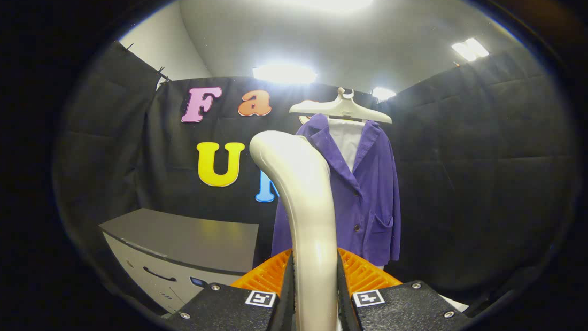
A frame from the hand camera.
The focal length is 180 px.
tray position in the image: Not found
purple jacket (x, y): (x=366, y=189)
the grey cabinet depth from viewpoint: 32.0 centimeters
